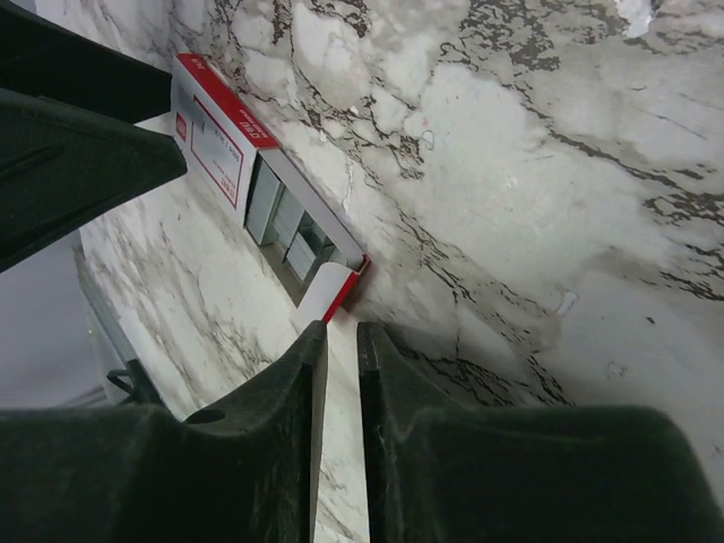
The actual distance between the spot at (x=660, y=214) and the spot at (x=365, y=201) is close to 8 centimetres.
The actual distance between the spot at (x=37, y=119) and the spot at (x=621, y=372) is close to 17 centimetres.
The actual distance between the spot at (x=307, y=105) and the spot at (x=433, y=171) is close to 6 centimetres.
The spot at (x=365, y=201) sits 14 centimetres from the camera.
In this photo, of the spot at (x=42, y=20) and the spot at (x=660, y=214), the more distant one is the spot at (x=42, y=20).
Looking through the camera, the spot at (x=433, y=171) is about 12 centimetres away.
